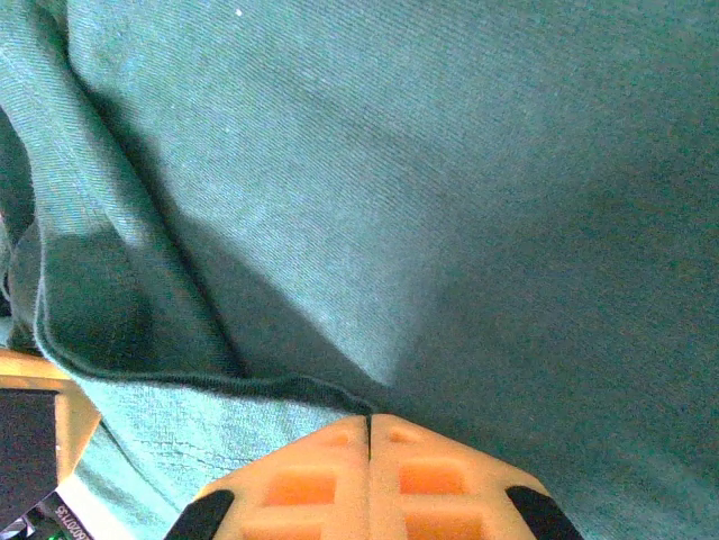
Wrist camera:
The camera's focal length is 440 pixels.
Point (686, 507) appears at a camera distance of 0.069 metres.
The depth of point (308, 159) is 0.087 metres.
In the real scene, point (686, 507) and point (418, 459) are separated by 0.043 metres, point to point.
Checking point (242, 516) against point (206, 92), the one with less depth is point (242, 516).
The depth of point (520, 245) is 0.071 metres.
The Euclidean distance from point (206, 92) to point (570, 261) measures 0.080 metres.
